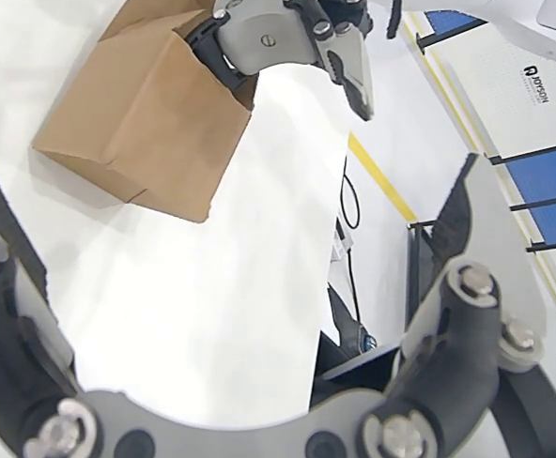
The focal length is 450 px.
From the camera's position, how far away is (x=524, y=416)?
8.3cm

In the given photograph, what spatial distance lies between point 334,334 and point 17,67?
2.763ft

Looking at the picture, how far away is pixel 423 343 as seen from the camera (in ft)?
0.284

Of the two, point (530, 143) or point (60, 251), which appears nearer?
point (60, 251)

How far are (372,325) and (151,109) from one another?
71.47 inches

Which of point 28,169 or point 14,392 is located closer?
point 14,392

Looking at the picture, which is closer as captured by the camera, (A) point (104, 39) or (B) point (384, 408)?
(B) point (384, 408)

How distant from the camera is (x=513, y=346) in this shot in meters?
0.084

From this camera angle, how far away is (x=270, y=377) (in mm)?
426

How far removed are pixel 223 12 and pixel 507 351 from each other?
225 mm

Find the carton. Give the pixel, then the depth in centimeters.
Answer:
(141, 102), 22.8 centimeters

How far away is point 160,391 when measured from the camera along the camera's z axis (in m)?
0.321

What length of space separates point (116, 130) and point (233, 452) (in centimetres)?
19.5

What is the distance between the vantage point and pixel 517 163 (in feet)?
12.217

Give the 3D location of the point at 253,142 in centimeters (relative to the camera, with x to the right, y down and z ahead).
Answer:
(-2.5, -8.9, 46.1)

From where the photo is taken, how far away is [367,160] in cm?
221.4

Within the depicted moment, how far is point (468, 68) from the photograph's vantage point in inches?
135.39

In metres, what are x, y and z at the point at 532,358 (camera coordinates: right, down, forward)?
(0.043, 0.021, 0.083)
